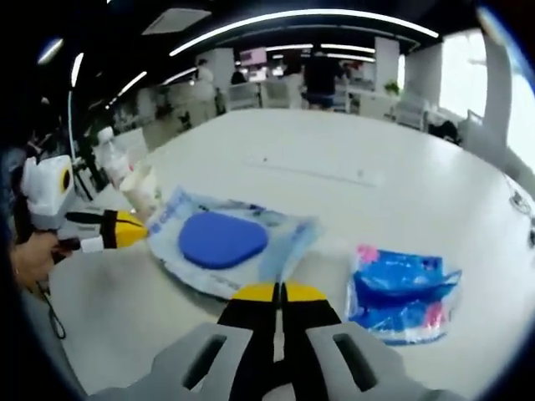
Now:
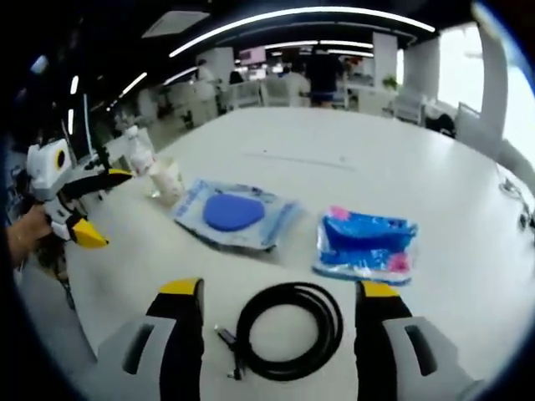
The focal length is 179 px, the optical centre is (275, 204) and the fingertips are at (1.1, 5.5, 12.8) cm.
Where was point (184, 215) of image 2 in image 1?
[154, 237]
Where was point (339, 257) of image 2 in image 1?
[369, 317]
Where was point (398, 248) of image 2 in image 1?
[435, 298]
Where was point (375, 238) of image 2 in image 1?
[414, 292]
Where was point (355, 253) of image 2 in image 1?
[387, 310]
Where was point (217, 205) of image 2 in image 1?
[200, 228]
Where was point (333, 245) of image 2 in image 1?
[362, 302]
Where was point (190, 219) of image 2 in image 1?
[161, 244]
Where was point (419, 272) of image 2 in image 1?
[456, 324]
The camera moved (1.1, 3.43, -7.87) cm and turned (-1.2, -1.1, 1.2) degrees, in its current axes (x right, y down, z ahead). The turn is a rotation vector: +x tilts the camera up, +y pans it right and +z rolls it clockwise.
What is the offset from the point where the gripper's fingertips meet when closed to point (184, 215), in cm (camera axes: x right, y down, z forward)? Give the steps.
In image 1: (154, 237)
Lens distortion: too large to triangulate
Depth by eye ~ 28.2 cm
Right of the camera ~ -16.0 cm
Down from the camera ~ 2.1 cm
From the fingertips = (right, down, depth) - fingertips = (-16.0, 2.1, 28.2) - (1.1, 5.5, 12.8) = (-17.1, -3.4, 15.4) cm
Would the fingertips close on that exact spot? no
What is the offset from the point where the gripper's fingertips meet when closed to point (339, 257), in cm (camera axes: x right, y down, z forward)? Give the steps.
In image 1: (369, 317)
Lens distortion: too large to triangulate
Depth by eye ~ 20.0 cm
Right of the camera ~ 7.8 cm
Down from the camera ~ 6.5 cm
From the fingertips = (right, down, depth) - fingertips = (7.8, 6.5, 20.0) - (1.1, 5.5, 12.8) = (6.7, 1.0, 7.2) cm
Would the fingertips close on that exact spot? no
